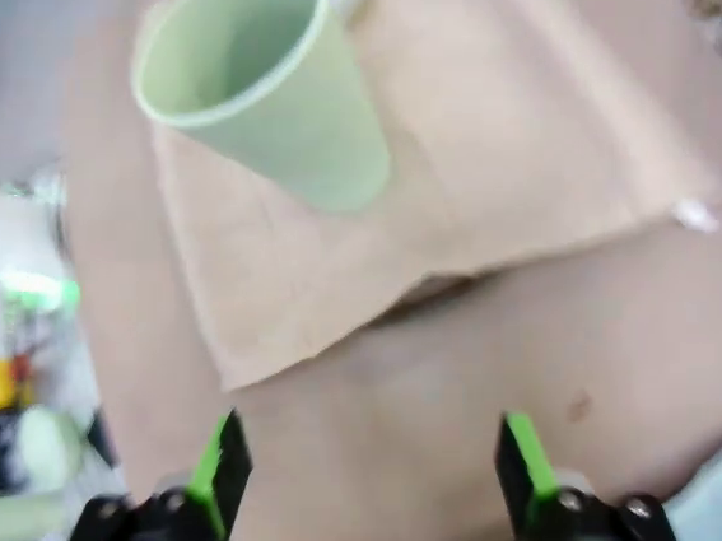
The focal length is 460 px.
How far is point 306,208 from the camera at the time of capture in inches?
12.18

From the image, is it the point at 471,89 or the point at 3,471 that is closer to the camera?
the point at 471,89

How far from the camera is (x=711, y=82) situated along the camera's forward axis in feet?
0.800

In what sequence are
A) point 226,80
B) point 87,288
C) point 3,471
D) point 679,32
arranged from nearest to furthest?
point 226,80 < point 679,32 < point 87,288 < point 3,471

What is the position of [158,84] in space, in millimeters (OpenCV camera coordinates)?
(-86, -80, 174)

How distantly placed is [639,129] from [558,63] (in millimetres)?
72

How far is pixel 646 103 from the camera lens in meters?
0.257

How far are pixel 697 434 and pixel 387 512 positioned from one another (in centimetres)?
20.5

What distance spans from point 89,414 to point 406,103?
0.545m

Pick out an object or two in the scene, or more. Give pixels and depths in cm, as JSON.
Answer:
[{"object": "green tumbler", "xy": [265, 91], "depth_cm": 15.0}]

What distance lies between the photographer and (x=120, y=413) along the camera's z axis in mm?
339

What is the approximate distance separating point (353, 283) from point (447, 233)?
2.58 inches

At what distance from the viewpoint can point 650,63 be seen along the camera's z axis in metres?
0.259

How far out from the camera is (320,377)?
29.4 centimetres

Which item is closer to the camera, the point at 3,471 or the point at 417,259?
the point at 417,259

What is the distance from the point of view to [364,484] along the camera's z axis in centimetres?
27.5

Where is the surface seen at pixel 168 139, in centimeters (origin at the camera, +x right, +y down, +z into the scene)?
(-16.3, -11.3, 36.0)

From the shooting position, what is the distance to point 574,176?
26.0 centimetres
